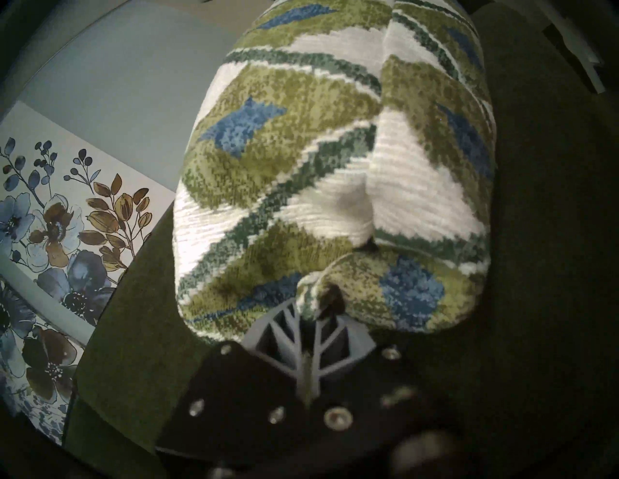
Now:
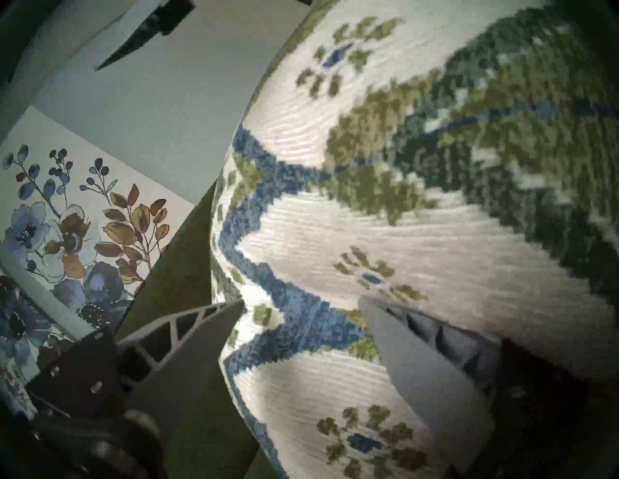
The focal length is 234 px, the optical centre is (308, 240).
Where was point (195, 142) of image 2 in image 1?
[177, 134]
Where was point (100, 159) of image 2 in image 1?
[84, 150]
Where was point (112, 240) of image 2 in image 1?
[95, 229]
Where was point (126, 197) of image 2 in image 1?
[109, 186]
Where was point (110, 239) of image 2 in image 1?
[93, 228]
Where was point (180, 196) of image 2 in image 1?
[161, 185]
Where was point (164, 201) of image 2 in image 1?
[146, 190]
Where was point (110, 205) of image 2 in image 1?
[93, 194]
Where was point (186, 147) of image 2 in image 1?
[168, 138]
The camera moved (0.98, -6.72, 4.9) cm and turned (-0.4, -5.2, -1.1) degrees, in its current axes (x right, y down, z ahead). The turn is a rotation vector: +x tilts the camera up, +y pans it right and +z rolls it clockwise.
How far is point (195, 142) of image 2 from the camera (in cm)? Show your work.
Same point in image 1: (177, 134)
Lens distortion: too large to triangulate
Depth ≈ 104.9 cm
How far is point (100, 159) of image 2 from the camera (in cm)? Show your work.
Same point in image 1: (84, 150)
Lens distortion: too large to triangulate
Depth ≈ 86.2 cm
